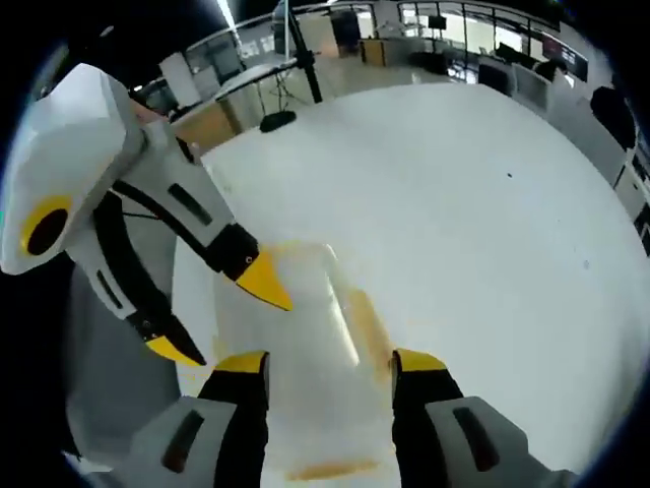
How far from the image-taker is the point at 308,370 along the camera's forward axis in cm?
18.7

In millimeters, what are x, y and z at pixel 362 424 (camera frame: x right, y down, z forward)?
(31, 162, 149)

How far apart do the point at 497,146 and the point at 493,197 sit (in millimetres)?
183

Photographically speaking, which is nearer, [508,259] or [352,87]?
[508,259]

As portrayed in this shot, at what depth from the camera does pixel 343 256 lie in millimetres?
245

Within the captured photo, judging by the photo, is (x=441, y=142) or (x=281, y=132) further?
(x=281, y=132)

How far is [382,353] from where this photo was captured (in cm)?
18.3

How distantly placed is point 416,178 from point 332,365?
27.4 cm

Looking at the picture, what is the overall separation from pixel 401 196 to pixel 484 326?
0.20 m

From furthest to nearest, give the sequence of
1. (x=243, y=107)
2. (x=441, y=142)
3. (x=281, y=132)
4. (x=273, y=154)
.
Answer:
1. (x=243, y=107)
2. (x=281, y=132)
3. (x=273, y=154)
4. (x=441, y=142)

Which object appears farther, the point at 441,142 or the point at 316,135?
the point at 316,135

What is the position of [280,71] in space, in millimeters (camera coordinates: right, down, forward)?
(-146, -542, 471)

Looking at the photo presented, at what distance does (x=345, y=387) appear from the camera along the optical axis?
17.2cm

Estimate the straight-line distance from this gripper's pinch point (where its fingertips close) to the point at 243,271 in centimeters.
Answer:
7.5

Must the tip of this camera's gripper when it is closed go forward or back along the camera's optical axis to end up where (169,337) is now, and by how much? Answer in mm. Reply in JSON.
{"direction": "back", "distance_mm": 27}

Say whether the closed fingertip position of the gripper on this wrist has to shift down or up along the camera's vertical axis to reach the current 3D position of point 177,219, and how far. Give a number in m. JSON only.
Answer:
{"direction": "up", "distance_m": 0.069}

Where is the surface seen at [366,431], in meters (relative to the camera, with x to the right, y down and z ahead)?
(0.034, 0.168, 0.144)

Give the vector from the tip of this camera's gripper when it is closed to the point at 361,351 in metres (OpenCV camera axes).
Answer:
(0.019, 0.041, 0.061)

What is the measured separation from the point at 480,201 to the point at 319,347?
285 mm

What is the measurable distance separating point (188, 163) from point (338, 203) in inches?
9.04

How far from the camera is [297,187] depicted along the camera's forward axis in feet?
1.07

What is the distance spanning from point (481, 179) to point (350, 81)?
3.56m

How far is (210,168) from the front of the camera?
445 millimetres

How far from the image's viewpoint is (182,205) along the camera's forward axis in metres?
0.08

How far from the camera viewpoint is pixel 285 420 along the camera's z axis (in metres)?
0.16

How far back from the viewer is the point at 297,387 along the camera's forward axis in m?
0.18

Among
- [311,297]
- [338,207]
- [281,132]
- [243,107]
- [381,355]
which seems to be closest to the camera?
[381,355]
